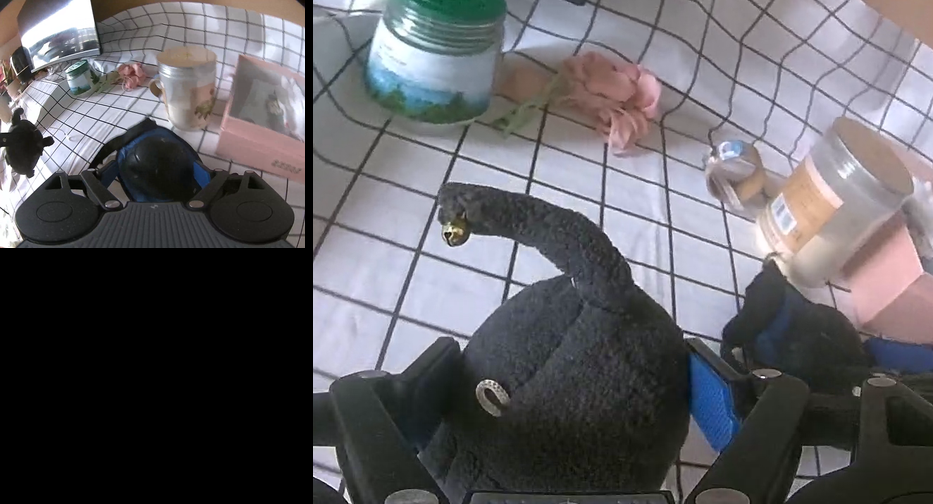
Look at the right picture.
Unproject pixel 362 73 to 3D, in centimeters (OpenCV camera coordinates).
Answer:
(-16.2, -11.2, 28.4)

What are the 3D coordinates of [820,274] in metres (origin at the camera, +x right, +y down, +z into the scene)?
(0.144, 0.017, 0.360)

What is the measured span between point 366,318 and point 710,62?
0.336 m

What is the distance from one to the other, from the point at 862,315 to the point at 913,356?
78 millimetres

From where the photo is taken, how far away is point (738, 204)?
380mm

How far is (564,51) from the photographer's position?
36.9cm

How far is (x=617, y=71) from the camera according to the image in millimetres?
360

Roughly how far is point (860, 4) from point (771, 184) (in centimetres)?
18.1

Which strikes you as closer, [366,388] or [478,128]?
[366,388]

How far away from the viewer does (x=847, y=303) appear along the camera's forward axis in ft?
1.240

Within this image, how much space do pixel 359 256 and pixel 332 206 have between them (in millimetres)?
35

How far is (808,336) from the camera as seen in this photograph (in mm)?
295

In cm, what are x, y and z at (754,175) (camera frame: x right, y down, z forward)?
(9.6, -5.5, 36.9)

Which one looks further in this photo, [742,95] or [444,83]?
[742,95]

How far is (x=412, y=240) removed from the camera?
0.805 ft

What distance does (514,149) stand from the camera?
322mm

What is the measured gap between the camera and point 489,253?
262 mm

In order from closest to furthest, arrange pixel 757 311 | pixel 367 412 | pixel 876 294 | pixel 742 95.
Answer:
pixel 367 412
pixel 757 311
pixel 876 294
pixel 742 95

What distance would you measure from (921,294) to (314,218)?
389mm

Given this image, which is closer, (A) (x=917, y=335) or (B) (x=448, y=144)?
(B) (x=448, y=144)

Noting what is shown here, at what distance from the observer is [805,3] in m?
0.401

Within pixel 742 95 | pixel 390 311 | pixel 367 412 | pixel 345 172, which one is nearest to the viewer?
pixel 367 412

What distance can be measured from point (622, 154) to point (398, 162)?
0.160m
